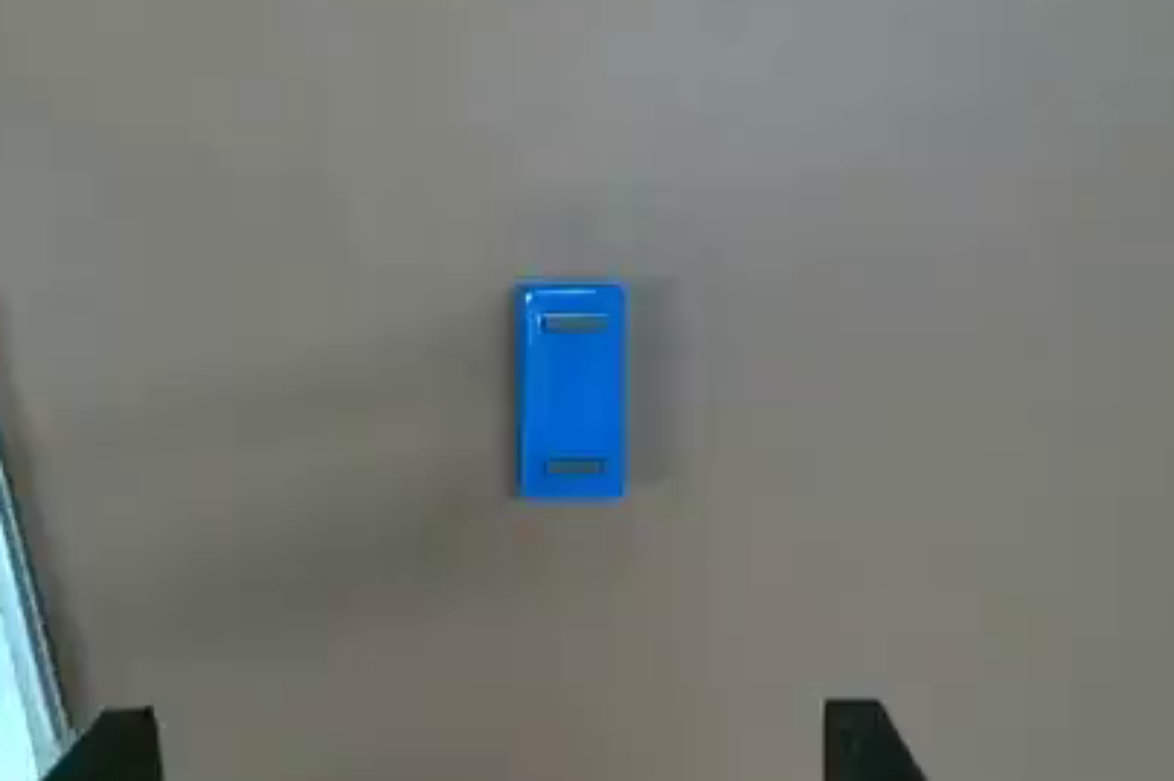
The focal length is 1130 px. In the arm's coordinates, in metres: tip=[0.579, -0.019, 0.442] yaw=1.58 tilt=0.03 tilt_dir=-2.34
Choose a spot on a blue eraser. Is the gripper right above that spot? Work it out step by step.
Blue eraser: at (571, 323)
Where the gripper would land: (570, 352)
Gap right in the picture ≈ 0.000 m
Gap up in the picture ≈ 0.014 m
Picture right, in the arm's axes = (cos(yaw), sin(yaw)) = (cos(1.58), sin(1.58)) = (-0.009, 1.000)
Picture up, in the arm's axes = (-sin(yaw), cos(yaw)) = (-1.000, -0.009)
Move = gap right * picture right + gap up * picture up = 0.000 * (-0.009, 1.000) + 0.014 * (-1.000, -0.009) = (-0.014, 0.000) m
Target = tip + move = (0.579, -0.019) + (-0.014, 0.000) = (0.565, -0.019) m
Distance to move = sqrt((-0.014)^2 + 0.000^2) = 0.014 m
Lined up (within 0.02 m)? 0.014 < 0.02, so yes
